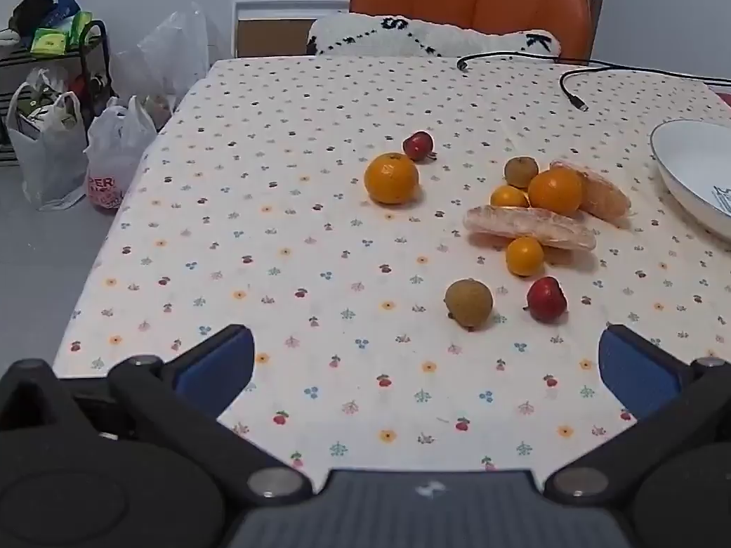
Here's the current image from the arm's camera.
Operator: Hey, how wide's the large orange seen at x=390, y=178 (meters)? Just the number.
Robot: 0.040
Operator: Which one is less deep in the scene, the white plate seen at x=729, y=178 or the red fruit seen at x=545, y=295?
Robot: red fruit
